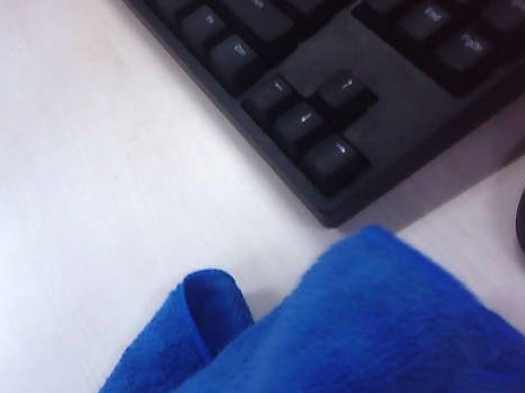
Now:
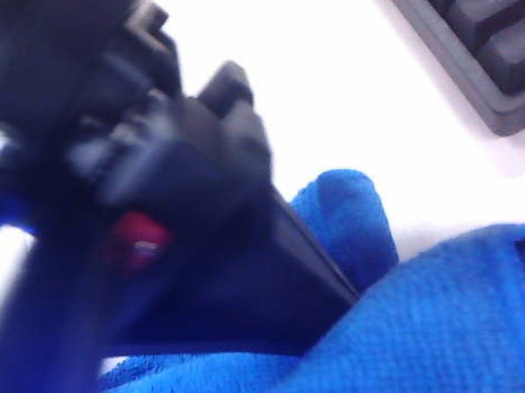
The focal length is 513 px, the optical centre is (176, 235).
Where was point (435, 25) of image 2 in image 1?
[263, 142]
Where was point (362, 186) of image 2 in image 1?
[225, 284]
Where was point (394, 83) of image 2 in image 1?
[240, 187]
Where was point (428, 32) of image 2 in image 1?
[259, 147]
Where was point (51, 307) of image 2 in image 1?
moved
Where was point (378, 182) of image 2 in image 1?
[241, 275]
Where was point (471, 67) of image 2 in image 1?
[296, 176]
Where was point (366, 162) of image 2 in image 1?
[228, 258]
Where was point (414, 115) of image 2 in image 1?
[261, 214]
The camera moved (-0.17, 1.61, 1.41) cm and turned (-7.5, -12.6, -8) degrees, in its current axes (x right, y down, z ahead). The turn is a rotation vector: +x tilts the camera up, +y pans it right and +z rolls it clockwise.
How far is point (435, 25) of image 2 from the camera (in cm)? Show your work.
Same point in image 1: (263, 142)
Lens distortion: small
Without the rotation = (263, 142) rotated by (7.5, 12.6, 8) degrees = (409, 84)
Disparity in y = 84 - 25 = 59 px
Pixels from centre = 84 - 235 = -151 px
Depth = (focal length * move down - pixels from centre * move ahead) / disparity = (513 * 1.61 - (-151) * 1.41) / 59 = (825.93 - (-212.91)) / 59 = 1038.84 / 59 = 17.6 cm
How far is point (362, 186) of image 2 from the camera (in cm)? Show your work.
Same point in image 1: (225, 284)
Lens distortion: small
Without the rotation = (225, 284) rotated by (7.5, 12.6, 8) degrees = (339, 232)
Disparity in y = 232 - 186 = 46 px
Pixels from centre = 232 - 235 = -3 px
Depth = (focal length * move down - pixels from centre * move ahead) / disparity = (513 * 1.61 - (-3) * 1.41) / 46 = (825.93 - (-4.23)) / 46 = 830.16 / 46 = 18.0 cm
